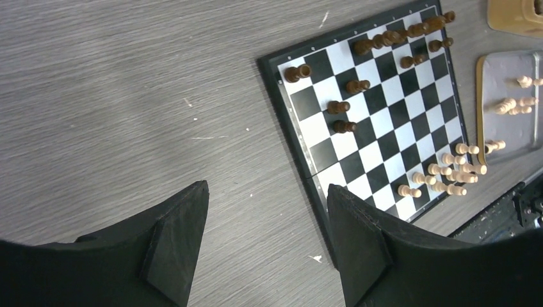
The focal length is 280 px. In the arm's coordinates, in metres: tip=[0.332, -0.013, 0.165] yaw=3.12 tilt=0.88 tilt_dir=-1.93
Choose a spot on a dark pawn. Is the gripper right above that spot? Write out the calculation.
Dark pawn: pixel (298, 73)
Spot straight below the gripper: (214, 164)
Offset right in the image ≈ 0.075 m
Offset up in the image ≈ 0.091 m
Image right, in the arm's axes = (cos(yaw), sin(yaw)) = (cos(3.12), sin(3.12)) = (-1.000, 0.022)
Image up, in the arm's axes = (-sin(yaw), cos(yaw)) = (-0.022, -1.000)
Move = offset right × image right + offset up × image up = 0.075 × (-1.000, 0.022) + 0.091 × (-0.022, -1.000) = (-0.077, -0.089) m
Goal = tip + move = (0.332, -0.013) + (-0.077, -0.089) = (0.255, -0.102) m
Length of the move = √((-0.077)² + (-0.089)²) = 0.118 m
Lined up (within 0.02 m)? 0.118 ≥ 0.02, so no
